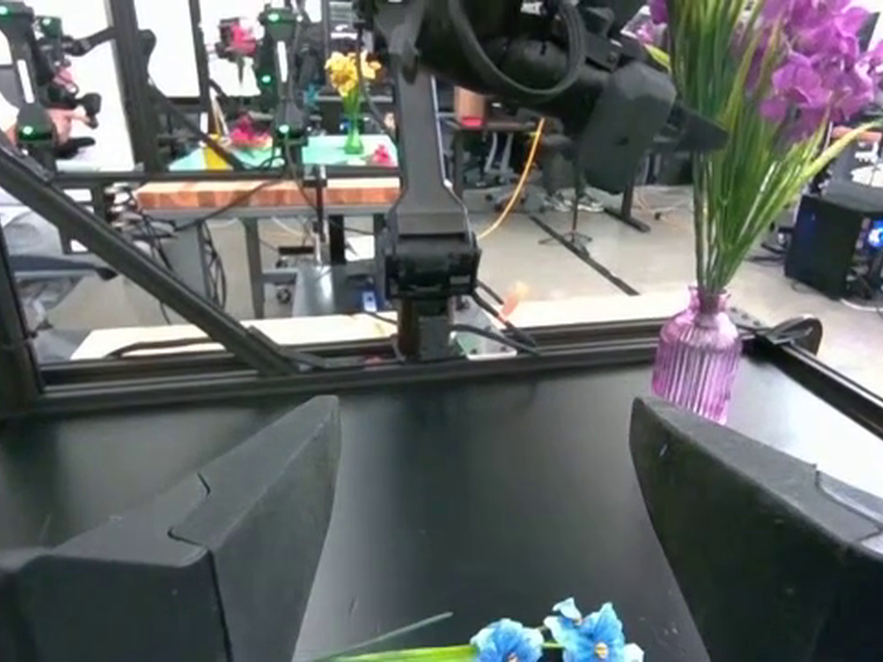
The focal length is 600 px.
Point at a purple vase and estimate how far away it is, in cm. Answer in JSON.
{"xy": [698, 357], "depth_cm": 44.7}
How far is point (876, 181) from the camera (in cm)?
342.7
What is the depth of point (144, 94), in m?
1.630
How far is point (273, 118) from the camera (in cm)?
169.9
